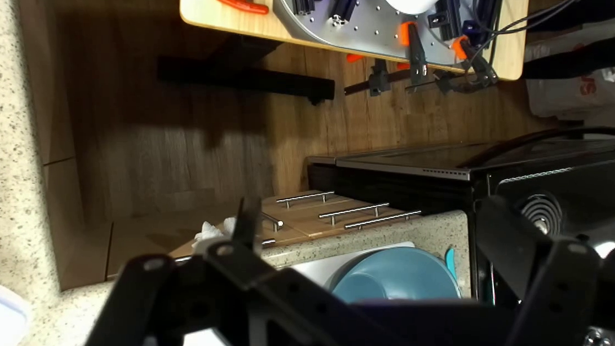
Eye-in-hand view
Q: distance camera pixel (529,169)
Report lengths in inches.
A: Approximately 35.5 in.
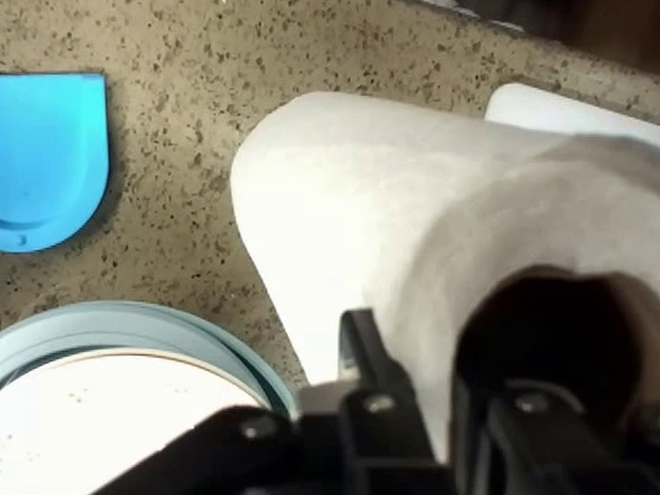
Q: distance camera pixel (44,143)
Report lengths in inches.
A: Approximately 19.6 in.
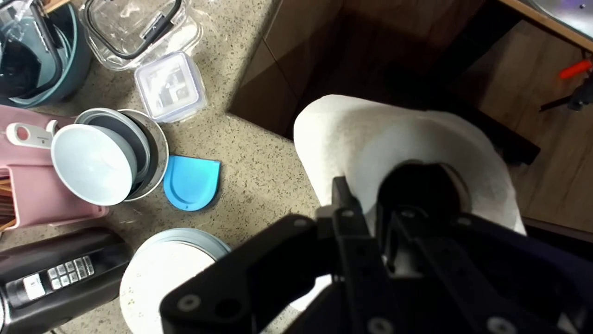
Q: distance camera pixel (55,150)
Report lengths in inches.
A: Approximately 22.7 in.
